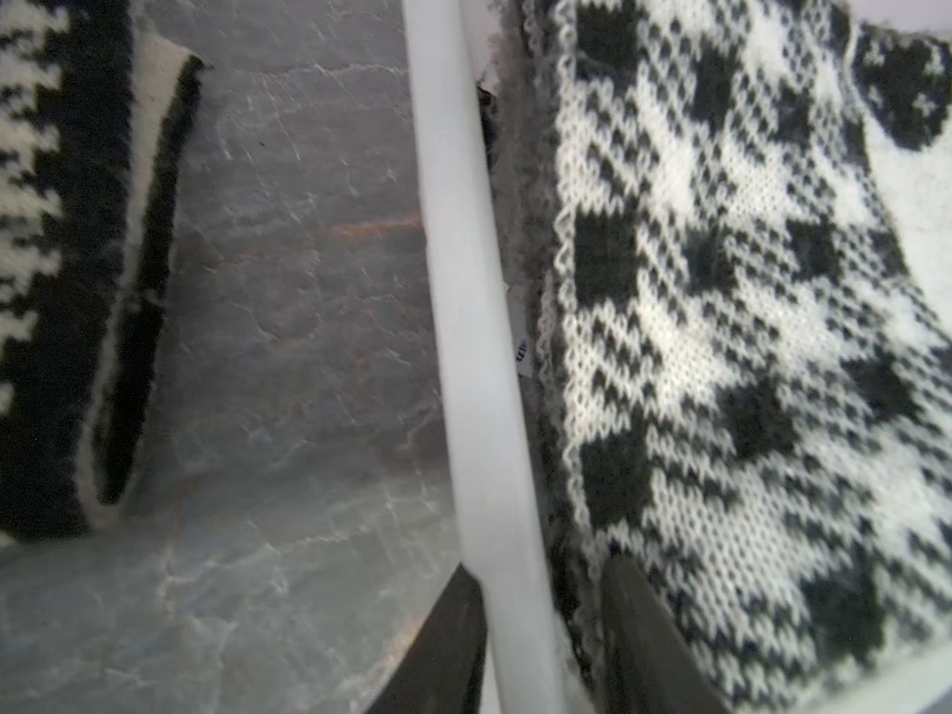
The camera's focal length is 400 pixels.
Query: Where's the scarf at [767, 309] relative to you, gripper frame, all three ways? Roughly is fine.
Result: Right by 7 centimetres, up by 4 centimetres, forward by 5 centimetres
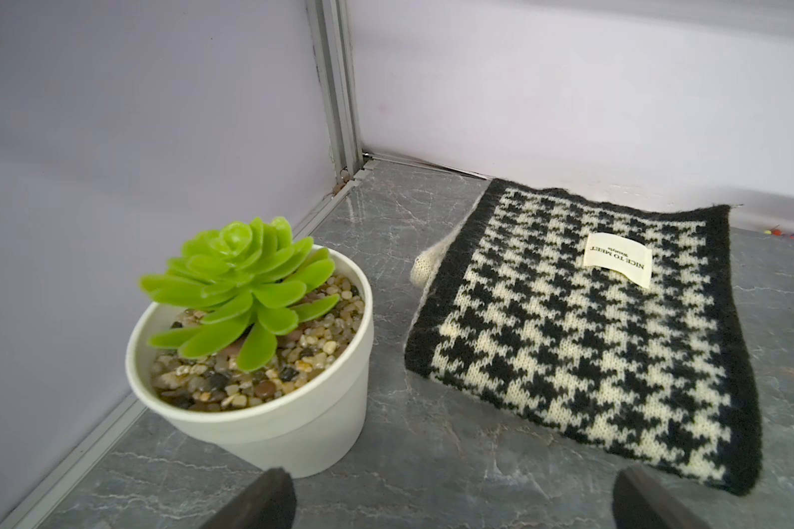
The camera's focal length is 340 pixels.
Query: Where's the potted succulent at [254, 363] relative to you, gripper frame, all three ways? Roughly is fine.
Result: Left by 7 centimetres, up by 1 centimetre, forward by 4 centimetres
